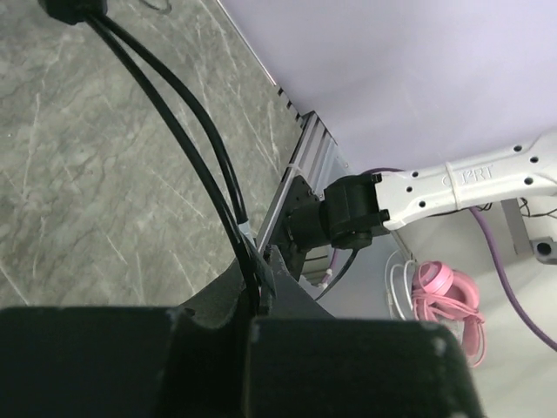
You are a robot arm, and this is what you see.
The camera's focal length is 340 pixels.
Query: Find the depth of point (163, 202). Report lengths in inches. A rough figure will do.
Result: approx. 14 in
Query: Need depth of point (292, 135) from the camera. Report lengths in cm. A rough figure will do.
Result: approx. 60 cm
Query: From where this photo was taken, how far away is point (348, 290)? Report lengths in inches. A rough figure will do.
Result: approx. 24 in
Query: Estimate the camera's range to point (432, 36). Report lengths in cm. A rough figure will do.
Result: approx. 54 cm
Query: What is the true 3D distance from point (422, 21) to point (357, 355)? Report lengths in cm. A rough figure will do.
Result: approx. 63 cm
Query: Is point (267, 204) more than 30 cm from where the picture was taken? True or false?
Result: true
